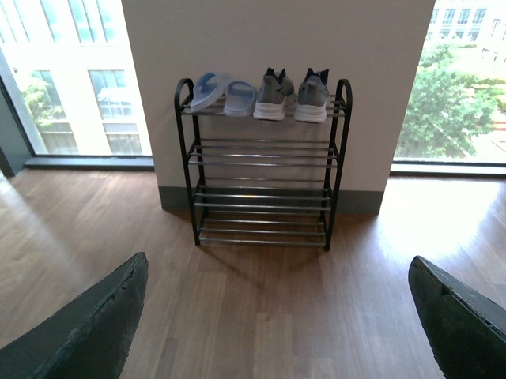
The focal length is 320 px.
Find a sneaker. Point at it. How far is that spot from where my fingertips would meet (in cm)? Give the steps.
Where the fingertips would meet: at (277, 263), depth ~ 10.0 cm
Sneaker: at (277, 94), depth ~ 86.2 cm
Ahead = object depth - fingertip depth = 86.2 - 10.0 = 76.2 cm
Right of the fingertips ~ 5.8 cm
Down from the fingertips ~ -29.4 cm
Total distance = sqrt(ahead**2 + right**2 + down**2) = sqrt(76.2**2 + 5.8**2 + (-29.4)**2) = 81.9 cm
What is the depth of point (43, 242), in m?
1.166
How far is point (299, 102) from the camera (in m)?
0.890
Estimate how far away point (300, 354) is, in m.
0.815
